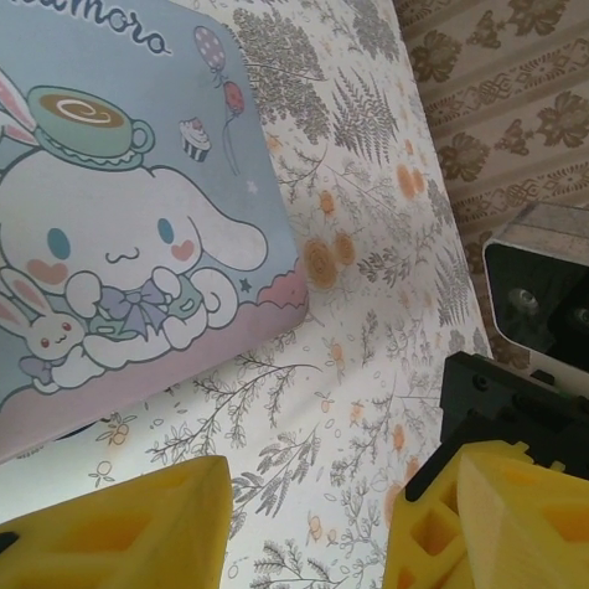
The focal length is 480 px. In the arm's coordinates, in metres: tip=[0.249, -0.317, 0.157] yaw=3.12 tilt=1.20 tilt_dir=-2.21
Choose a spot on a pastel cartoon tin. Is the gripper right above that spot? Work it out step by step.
Pastel cartoon tin: at (86, 223)
Spot straight below the gripper: (10, 491)
Error right in the image ~ -0.030 m, after correcting for the viewing angle (in raw pixels, the point is right of the landing spot)
Error up in the image ~ 0.065 m
Image right, in the arm's axes = (cos(yaw), sin(yaw)) = (cos(3.12), sin(3.12)) = (-1.000, 0.022)
Image up, in the arm's axes = (-sin(yaw), cos(yaw)) = (-0.022, -1.000)
Move = error right * image right + error up * image up = -0.030 * (-1.000, 0.022) + 0.065 * (-0.022, -1.000) = (0.029, -0.066) m
New position = tip + move = (0.249, -0.317) + (0.029, -0.066) = (0.278, -0.383) m
Distance to move = sqrt(0.029**2 + (-0.066)**2) = 0.072 m
Lined up (within 0.02 m)? 0.072 >= 0.02, so no
